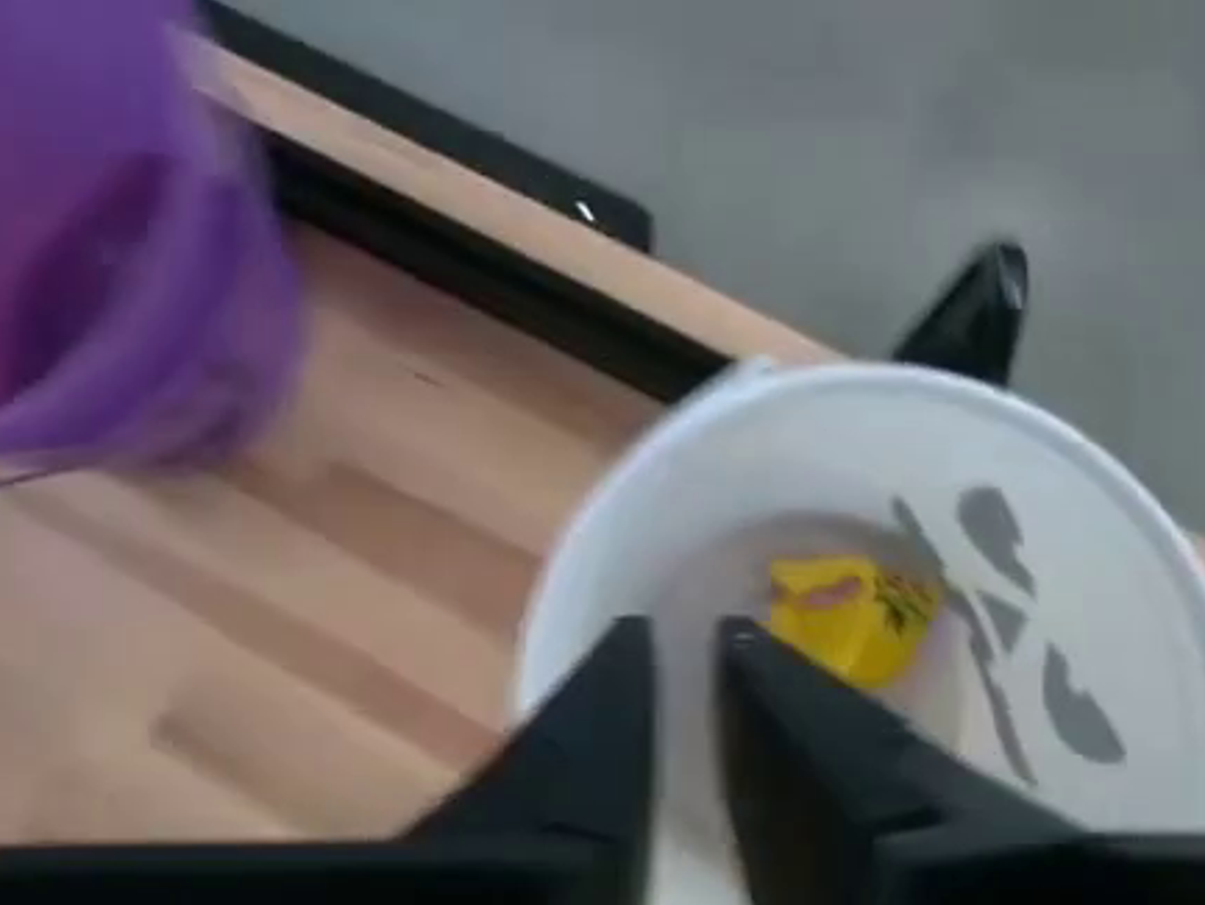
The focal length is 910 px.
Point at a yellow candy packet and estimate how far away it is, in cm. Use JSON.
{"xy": [855, 611], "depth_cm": 27.6}
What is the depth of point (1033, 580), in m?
0.232
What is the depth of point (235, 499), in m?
0.312
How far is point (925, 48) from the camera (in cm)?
93.5
